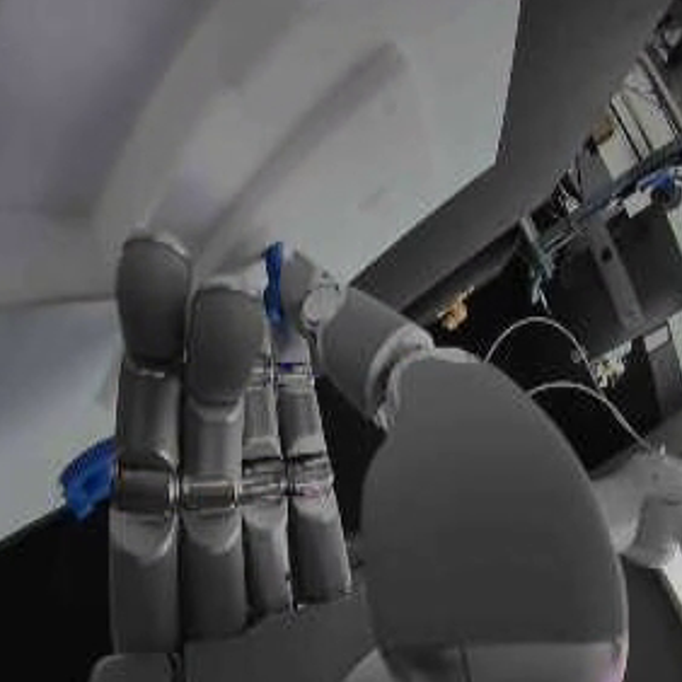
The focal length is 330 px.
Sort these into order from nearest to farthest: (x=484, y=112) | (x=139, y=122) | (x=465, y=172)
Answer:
(x=139, y=122)
(x=484, y=112)
(x=465, y=172)

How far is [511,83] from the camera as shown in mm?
142

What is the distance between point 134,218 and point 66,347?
0.053m

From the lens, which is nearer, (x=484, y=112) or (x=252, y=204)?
(x=252, y=204)

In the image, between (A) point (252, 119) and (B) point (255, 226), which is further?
(B) point (255, 226)

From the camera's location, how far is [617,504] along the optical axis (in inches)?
12.21

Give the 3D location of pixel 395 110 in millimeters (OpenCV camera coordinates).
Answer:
(20, -71, 113)

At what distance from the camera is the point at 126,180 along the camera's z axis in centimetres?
6.9

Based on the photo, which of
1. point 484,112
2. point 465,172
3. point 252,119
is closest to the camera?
point 252,119

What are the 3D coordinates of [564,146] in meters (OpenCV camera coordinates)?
(0.234, -0.176, 0.282)

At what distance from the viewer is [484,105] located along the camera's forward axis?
0.473 feet

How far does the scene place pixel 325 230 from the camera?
0.160m

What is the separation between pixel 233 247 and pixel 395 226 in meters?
0.129

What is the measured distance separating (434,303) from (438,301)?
0.099 ft

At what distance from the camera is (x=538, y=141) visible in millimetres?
236

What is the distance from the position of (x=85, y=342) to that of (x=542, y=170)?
0.432m

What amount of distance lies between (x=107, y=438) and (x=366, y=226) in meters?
0.205

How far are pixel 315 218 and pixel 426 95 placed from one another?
0.063 metres

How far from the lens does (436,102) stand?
0.402 ft

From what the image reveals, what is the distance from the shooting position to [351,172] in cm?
13.2

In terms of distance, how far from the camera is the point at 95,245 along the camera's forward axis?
0.251 ft

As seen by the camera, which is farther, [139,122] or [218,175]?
[218,175]

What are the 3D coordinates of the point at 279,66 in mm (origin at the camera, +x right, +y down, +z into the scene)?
(-15, -56, 72)
